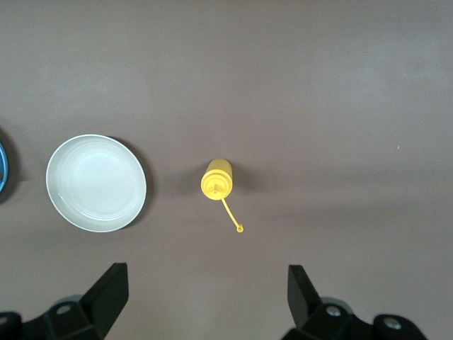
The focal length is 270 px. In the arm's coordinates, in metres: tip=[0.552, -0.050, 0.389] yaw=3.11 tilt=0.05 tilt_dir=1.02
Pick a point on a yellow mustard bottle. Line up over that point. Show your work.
Yellow mustard bottle: at (216, 180)
Where the gripper would land: (223, 185)
Error right in the image ≈ -0.009 m
Error up in the image ≈ 0.007 m
Image right, in the arm's axes = (cos(yaw), sin(yaw)) = (cos(3.11), sin(3.11)) = (-1.000, 0.032)
Image up, in the arm's axes = (-sin(yaw), cos(yaw)) = (-0.032, -1.000)
Move = error right · image right + error up · image up = -0.009 · (-1.000, 0.032) + 0.007 · (-0.032, -1.000) = (0.009, -0.007) m
Goal = tip + move = (0.552, -0.050) + (0.009, -0.007) = (0.561, -0.057) m
Distance to move = √(0.009² + (-0.007)²) = 0.011 m
Lined up to begin with (within 0.02 m)? 0.011 < 0.02, so yes
